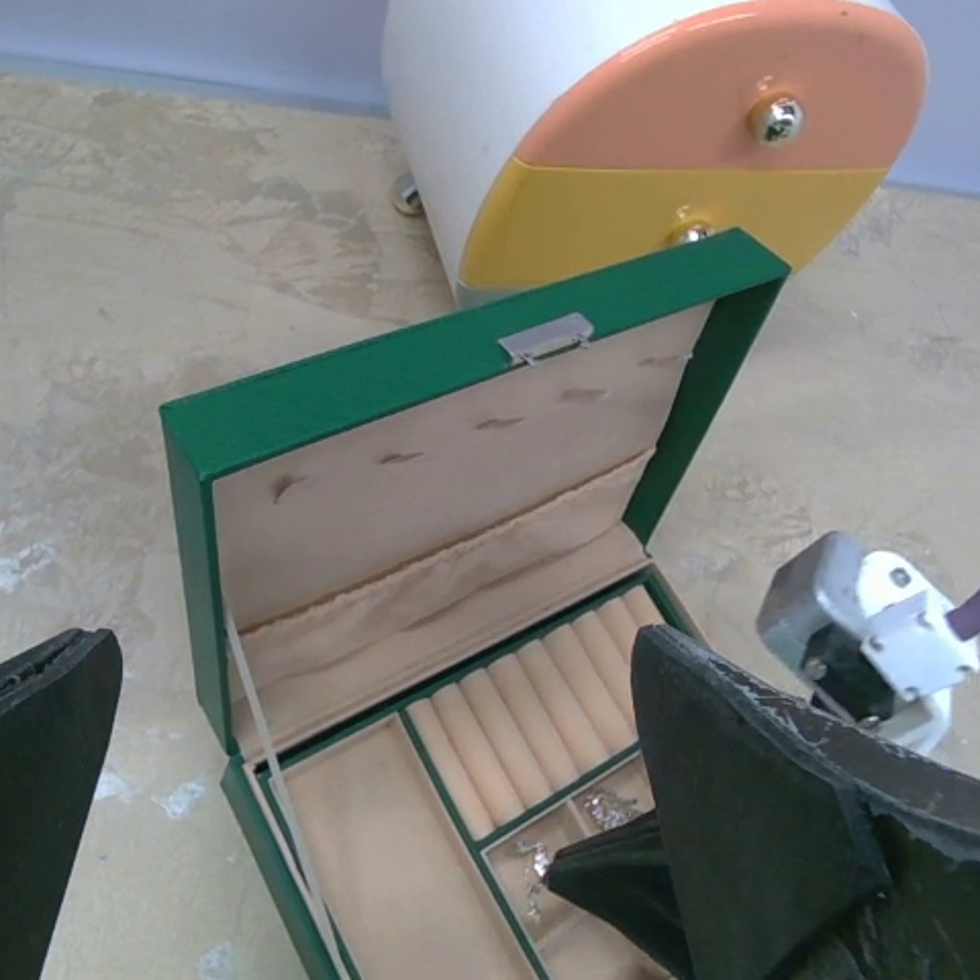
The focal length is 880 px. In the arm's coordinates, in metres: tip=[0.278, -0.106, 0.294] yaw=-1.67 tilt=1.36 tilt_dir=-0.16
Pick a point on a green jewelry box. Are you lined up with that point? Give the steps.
Green jewelry box: pixel (425, 478)
Going straight down, the gripper lands at: (235, 860)
Gap right in the picture ≈ 0.043 m
Gap up in the picture ≈ 0.109 m
Picture right, in the arm's axes = (cos(yaw), sin(yaw)) = (cos(-1.67), sin(-1.67)) = (-0.099, -0.995)
Picture up, in the arm's axes = (-sin(yaw), cos(yaw)) = (0.995, -0.099)
Move = gap right * picture right + gap up * picture up = 0.043 * (-0.099, -0.995) + 0.109 * (0.995, -0.099) = (0.104, -0.054) m
Target = tip + move = (0.278, -0.106) + (0.104, -0.054) = (0.382, -0.160) m
Length of the move = sqrt(0.104^2 + (-0.054)^2) = 0.117 m
Lined up (within 0.02 m)? 0.117 >= 0.02, so no
